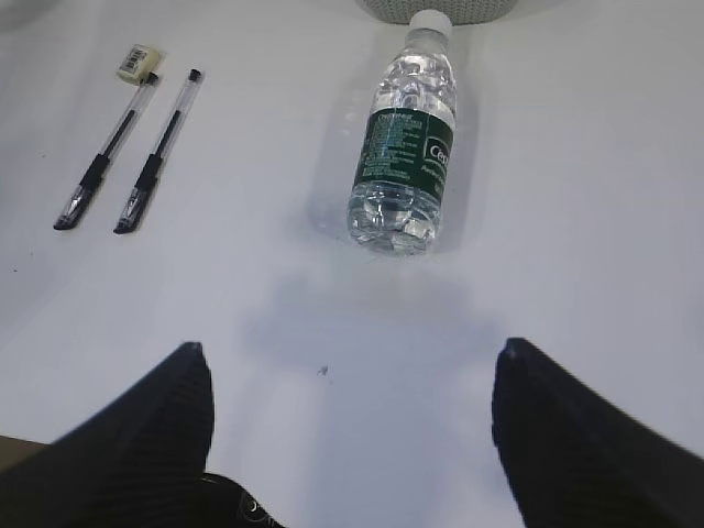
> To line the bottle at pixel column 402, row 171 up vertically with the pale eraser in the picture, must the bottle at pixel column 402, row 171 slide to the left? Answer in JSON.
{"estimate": "yes"}
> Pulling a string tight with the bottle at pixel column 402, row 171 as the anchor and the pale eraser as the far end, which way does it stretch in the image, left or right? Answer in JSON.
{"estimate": "left"}
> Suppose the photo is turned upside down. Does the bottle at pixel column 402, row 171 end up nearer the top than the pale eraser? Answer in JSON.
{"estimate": "yes"}
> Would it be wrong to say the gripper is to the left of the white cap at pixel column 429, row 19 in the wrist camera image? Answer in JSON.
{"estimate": "no"}
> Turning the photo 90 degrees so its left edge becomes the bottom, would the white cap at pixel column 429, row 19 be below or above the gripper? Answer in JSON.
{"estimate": "above"}
